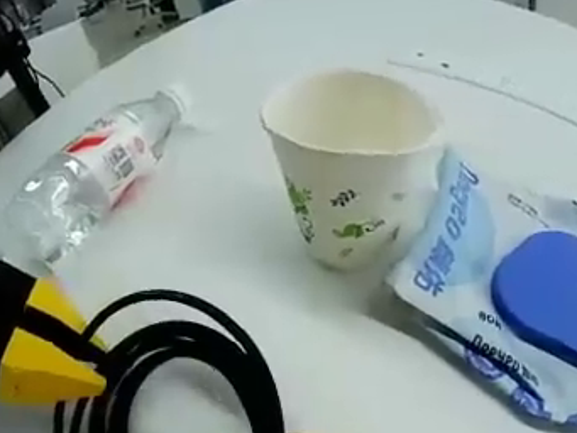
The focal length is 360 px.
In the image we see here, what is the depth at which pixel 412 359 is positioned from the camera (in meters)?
0.145

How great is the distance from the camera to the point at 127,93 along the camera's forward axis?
408mm

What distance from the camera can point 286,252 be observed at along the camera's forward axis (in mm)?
196

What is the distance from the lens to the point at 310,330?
0.532 feet

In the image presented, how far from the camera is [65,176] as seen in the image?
204mm

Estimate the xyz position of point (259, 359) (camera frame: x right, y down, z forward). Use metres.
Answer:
(-0.011, 0.056, 0.132)

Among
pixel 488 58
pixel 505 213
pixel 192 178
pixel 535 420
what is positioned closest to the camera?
pixel 535 420

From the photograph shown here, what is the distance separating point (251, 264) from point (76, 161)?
138 mm

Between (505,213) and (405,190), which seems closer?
(405,190)

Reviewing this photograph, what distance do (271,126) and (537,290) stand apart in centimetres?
14.9

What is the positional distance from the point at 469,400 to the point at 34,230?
0.269m

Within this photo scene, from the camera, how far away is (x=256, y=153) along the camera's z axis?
0.265m

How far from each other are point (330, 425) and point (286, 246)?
0.101m

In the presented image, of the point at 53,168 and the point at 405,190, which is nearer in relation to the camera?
the point at 405,190

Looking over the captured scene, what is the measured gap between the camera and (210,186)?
0.245 m

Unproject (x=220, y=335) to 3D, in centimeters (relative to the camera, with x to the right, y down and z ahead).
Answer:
(-2.8, 5.0, 14.2)

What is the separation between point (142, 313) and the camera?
0.588ft

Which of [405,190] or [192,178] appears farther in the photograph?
[192,178]

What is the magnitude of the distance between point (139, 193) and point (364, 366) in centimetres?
20.0

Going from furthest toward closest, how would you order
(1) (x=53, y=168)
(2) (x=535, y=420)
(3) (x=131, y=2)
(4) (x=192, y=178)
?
1. (3) (x=131, y=2)
2. (4) (x=192, y=178)
3. (1) (x=53, y=168)
4. (2) (x=535, y=420)

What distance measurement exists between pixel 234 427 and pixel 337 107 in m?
0.154

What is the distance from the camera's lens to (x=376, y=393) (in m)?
0.137

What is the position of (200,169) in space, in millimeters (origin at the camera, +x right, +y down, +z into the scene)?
(-65, -36, 260)
